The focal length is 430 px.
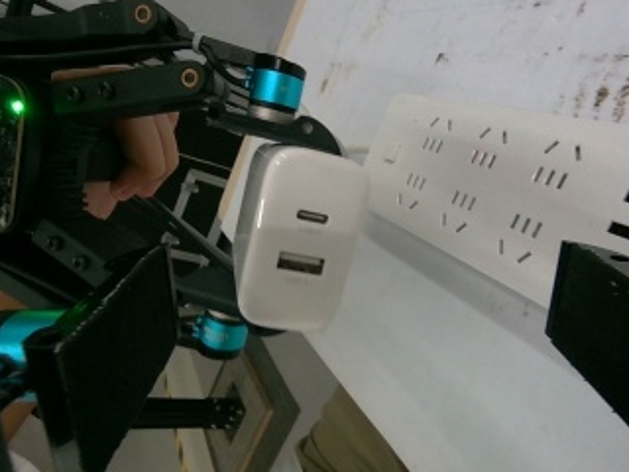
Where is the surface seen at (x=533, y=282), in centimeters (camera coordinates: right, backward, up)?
(10.2, -19.8, -2.2)

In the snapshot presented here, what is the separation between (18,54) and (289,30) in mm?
515

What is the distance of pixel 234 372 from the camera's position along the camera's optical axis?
6.902ft

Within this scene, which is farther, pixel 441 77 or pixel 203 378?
pixel 203 378

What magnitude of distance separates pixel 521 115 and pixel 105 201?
0.211 metres

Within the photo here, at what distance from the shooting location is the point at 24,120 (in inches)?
4.86

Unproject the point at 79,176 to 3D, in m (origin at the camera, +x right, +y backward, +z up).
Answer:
(-0.081, -0.147, 0.021)

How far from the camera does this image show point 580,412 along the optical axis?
7.66 inches

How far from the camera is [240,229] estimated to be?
11.9cm

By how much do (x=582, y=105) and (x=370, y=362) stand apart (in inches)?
8.26

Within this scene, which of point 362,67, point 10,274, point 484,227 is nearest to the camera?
point 10,274

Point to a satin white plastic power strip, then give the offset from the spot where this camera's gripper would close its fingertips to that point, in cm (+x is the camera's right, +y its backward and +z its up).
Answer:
(529, 185), offset (9.8, -9.8, 3.1)

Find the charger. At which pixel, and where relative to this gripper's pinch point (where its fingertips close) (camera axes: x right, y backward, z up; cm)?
(297, 236), offset (-1.3, 0.4, 0.6)

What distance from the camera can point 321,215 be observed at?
0.108 metres

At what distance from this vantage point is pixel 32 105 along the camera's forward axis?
0.408ft

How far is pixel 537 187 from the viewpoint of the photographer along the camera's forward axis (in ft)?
0.680

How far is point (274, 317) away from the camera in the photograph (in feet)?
0.371

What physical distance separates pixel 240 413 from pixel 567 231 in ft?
6.544

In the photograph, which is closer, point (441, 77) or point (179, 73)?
point (179, 73)
